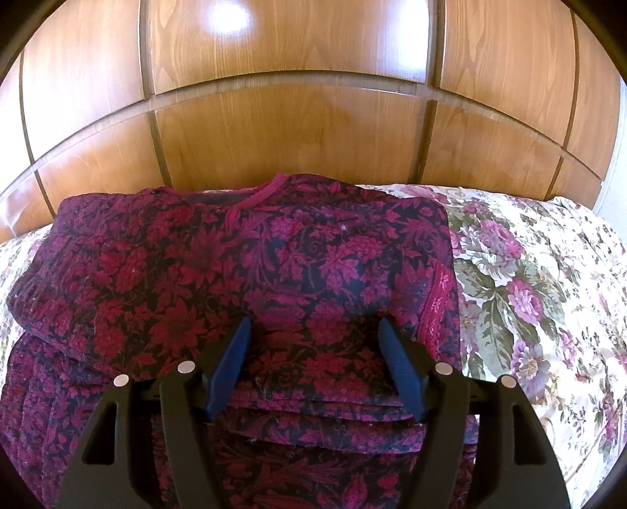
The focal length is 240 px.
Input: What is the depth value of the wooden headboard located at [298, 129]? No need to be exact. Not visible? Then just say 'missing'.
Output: 0.29 m
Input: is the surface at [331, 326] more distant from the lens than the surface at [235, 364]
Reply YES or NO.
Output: YES
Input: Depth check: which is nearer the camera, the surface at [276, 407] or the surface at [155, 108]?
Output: The surface at [276, 407]
